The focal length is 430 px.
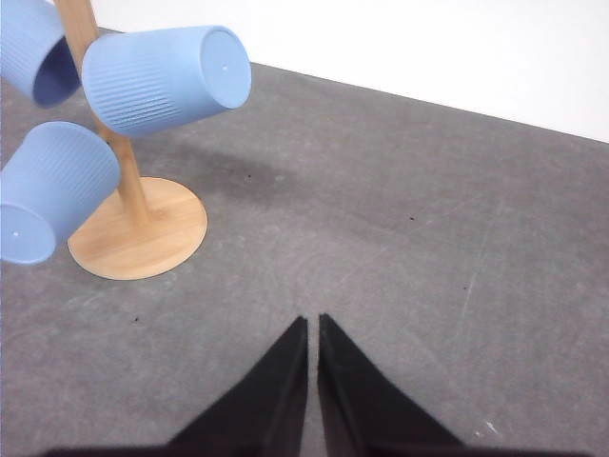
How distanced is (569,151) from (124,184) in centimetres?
65.5

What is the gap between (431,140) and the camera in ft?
2.212

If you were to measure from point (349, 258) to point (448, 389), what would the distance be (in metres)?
0.173

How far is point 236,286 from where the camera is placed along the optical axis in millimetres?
467

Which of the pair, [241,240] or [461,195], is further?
[461,195]

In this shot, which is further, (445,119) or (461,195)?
(445,119)

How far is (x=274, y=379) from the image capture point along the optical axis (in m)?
0.087

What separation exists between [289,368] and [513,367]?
0.418m

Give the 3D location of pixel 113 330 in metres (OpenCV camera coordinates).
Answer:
(-0.193, 0.100, 0.420)

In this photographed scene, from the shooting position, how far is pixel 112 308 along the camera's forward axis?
435 mm

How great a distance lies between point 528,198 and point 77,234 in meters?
0.578

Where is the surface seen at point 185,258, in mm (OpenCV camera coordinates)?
(-142, 35, 481)

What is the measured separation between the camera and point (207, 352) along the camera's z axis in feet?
1.360

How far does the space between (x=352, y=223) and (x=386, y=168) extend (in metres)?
0.125

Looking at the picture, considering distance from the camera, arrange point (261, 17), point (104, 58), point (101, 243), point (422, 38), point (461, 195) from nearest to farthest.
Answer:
point (104, 58) < point (101, 243) < point (461, 195) < point (422, 38) < point (261, 17)

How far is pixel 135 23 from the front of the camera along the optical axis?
0.790 m

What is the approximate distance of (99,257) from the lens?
46.1 centimetres

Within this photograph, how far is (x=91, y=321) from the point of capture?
1.392 ft

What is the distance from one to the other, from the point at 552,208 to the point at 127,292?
0.553 meters

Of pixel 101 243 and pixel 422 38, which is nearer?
pixel 101 243

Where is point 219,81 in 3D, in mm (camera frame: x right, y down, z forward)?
(-65, -102, 302)

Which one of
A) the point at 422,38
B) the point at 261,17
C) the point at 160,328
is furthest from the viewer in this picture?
the point at 261,17

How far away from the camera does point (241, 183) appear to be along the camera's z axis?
570 mm
